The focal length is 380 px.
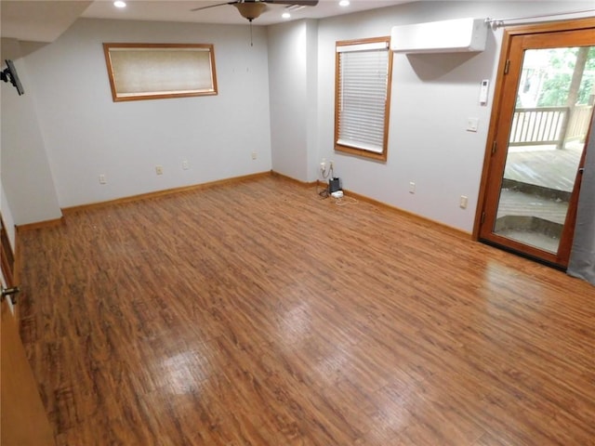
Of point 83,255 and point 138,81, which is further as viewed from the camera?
point 138,81

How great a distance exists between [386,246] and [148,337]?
241 cm

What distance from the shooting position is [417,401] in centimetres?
205

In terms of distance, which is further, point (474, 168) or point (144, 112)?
point (144, 112)

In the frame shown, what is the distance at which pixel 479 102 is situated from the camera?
359 cm

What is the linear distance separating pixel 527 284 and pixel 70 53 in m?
5.50

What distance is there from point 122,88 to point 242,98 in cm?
174

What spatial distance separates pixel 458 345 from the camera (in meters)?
2.48

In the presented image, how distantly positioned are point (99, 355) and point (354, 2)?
12.9 ft

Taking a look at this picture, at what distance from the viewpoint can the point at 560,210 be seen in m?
3.31

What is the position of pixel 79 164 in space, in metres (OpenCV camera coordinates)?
(-2.85, -0.76, 4.91)

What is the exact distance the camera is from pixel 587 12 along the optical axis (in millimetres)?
2766

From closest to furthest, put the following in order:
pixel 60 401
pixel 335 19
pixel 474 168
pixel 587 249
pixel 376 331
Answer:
1. pixel 60 401
2. pixel 376 331
3. pixel 587 249
4. pixel 474 168
5. pixel 335 19

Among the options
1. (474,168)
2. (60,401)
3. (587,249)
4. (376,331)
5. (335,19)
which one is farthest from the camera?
(335,19)

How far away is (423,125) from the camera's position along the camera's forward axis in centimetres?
419

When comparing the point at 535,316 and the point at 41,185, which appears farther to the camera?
the point at 41,185

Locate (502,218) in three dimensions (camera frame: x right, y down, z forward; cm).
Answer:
(204, -4, 374)

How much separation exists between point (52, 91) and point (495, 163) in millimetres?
5047

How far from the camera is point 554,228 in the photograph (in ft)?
11.1

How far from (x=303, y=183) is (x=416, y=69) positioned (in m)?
2.44

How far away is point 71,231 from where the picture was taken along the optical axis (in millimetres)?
4414

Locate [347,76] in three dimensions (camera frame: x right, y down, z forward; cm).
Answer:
(66, -195, 502)

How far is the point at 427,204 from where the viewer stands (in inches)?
172
